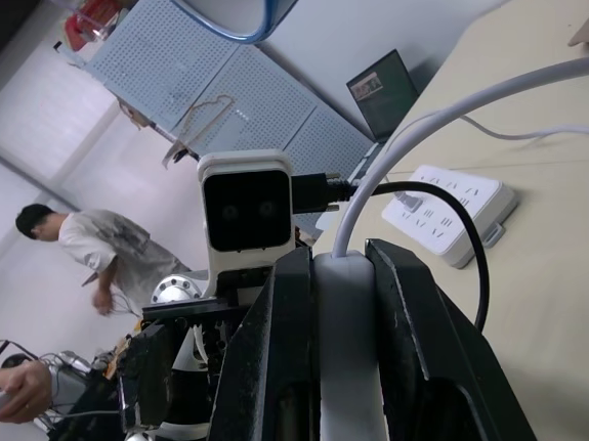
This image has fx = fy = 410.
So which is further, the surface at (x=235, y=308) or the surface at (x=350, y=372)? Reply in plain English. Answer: Given the surface at (x=235, y=308) and the surface at (x=350, y=372), the farther one from the lens is the surface at (x=235, y=308).
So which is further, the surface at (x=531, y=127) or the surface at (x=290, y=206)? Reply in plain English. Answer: Given the surface at (x=531, y=127) and the surface at (x=290, y=206), the farther one from the lens is the surface at (x=531, y=127).
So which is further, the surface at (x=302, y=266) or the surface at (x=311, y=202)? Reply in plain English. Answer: Given the surface at (x=302, y=266) and the surface at (x=311, y=202), the farther one from the lens is the surface at (x=311, y=202).
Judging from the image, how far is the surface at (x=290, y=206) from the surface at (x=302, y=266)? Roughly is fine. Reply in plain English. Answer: Going straight from the surface at (x=290, y=206) to the surface at (x=302, y=266) covers 11cm.
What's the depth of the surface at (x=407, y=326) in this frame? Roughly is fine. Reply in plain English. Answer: The distance from the camera to the surface at (x=407, y=326) is 7cm.
